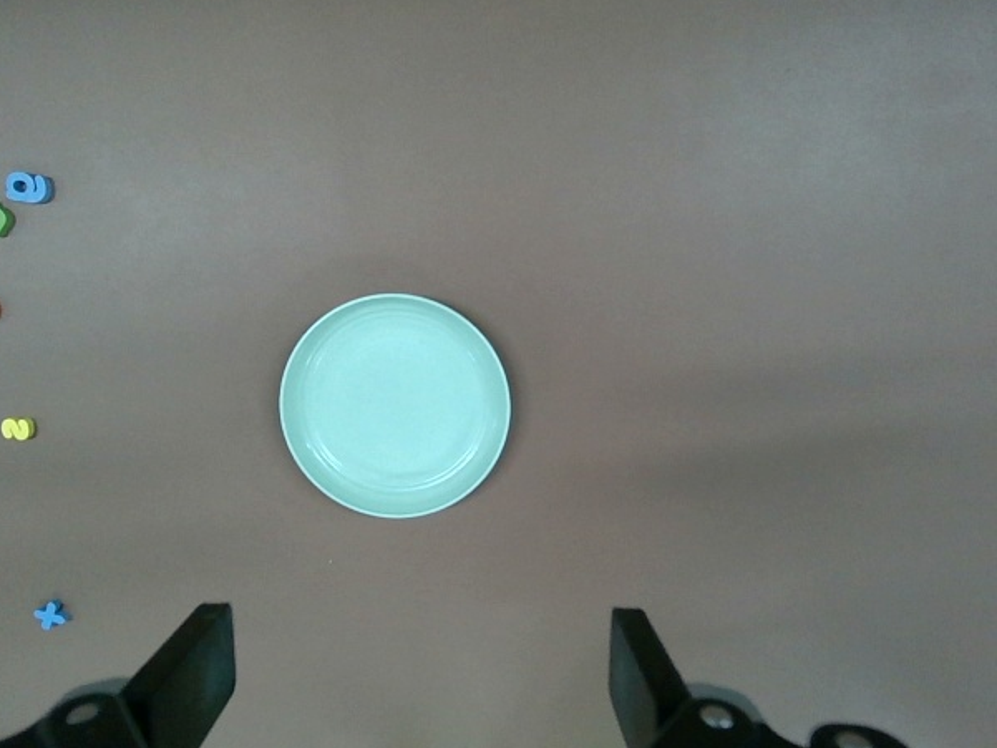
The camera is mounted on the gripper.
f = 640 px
can u tell if the blue plate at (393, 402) is left or right of gripper

Left

How far ahead, along the approach direction, is the blue plate from the gripper fingers?

41.4 cm

